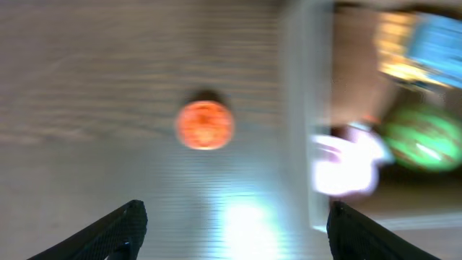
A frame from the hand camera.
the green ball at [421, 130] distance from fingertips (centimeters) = 22.5
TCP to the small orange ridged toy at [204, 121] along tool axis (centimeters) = 15.0
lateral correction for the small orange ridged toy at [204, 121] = left
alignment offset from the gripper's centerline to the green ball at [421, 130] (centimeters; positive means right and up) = (18.2, -2.6)
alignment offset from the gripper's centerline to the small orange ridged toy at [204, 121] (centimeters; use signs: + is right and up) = (-2.8, -2.6)
